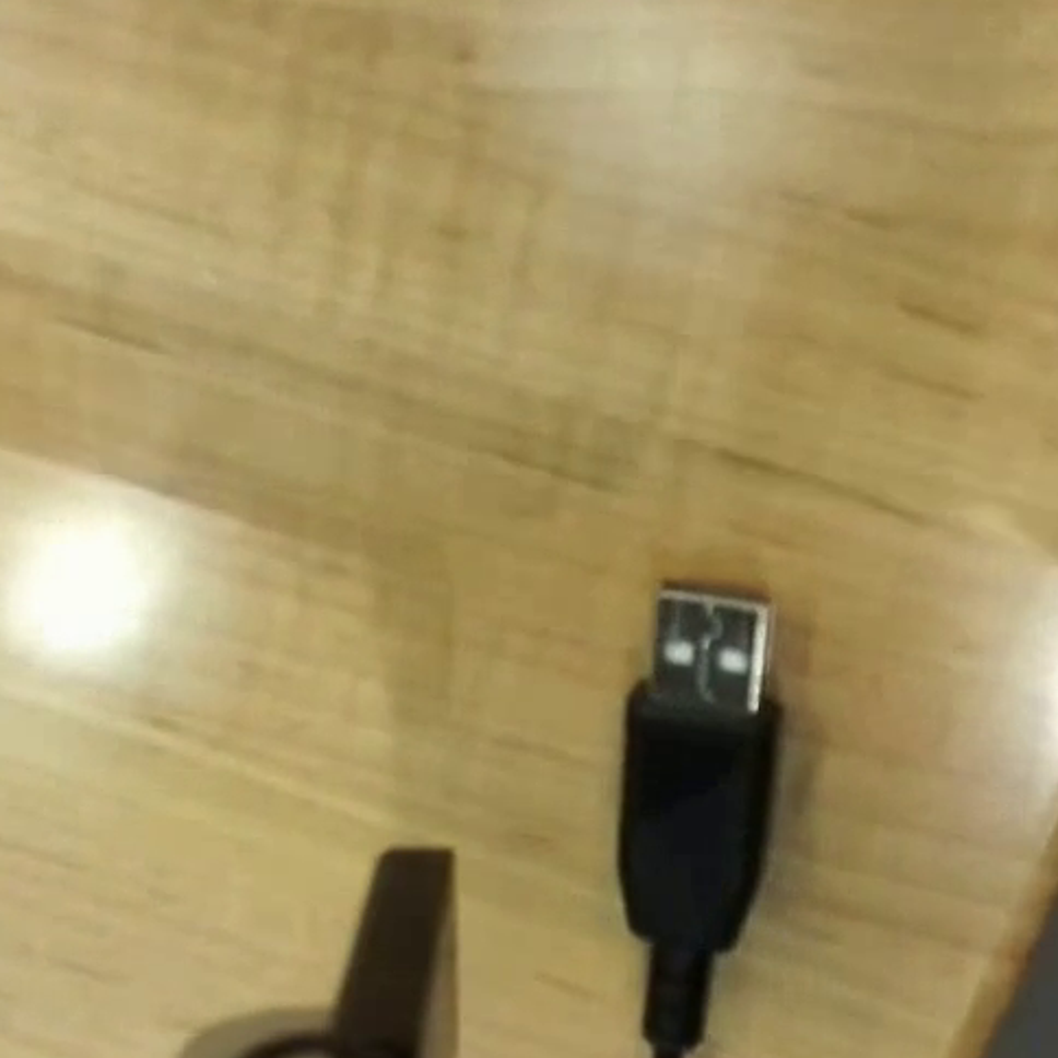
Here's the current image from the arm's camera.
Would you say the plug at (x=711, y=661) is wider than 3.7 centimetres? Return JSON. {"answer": false}
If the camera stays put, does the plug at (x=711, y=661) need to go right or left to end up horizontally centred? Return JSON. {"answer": "left"}
